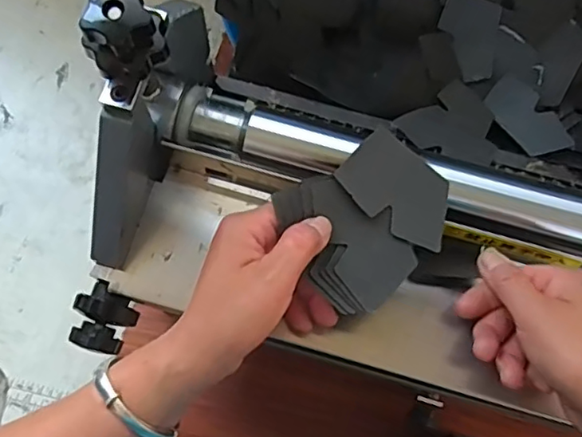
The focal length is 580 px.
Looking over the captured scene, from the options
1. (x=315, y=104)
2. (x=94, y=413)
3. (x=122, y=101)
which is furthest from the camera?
(x=315, y=104)

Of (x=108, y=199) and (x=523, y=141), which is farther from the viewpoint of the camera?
(x=523, y=141)

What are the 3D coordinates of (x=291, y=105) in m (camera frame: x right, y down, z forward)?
(0.000, -0.097, 0.503)

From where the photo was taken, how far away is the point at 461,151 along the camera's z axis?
490mm

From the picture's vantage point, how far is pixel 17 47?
674 mm

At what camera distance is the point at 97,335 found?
0.412 meters

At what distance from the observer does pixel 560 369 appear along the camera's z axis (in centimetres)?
32.1

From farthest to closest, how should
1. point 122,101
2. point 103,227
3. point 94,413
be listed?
1. point 103,227
2. point 122,101
3. point 94,413

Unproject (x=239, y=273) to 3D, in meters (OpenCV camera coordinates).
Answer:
(-0.028, 0.030, 0.323)

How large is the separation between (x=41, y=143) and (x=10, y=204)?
0.248ft

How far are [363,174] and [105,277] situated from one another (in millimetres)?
194

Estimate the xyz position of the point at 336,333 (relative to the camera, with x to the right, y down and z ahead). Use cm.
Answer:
(3.3, 8.4, 42.3)

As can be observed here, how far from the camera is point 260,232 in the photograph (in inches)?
13.43

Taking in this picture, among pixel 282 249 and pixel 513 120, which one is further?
pixel 513 120

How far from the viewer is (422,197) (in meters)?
0.379

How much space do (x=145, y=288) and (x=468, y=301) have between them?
0.220 meters

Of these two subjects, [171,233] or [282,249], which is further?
[171,233]

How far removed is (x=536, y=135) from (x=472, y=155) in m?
0.083

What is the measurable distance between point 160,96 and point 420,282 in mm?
225

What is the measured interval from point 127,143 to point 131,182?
3.5cm

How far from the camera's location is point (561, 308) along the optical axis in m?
0.334

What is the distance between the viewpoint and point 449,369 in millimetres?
406

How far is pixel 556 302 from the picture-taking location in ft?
1.103
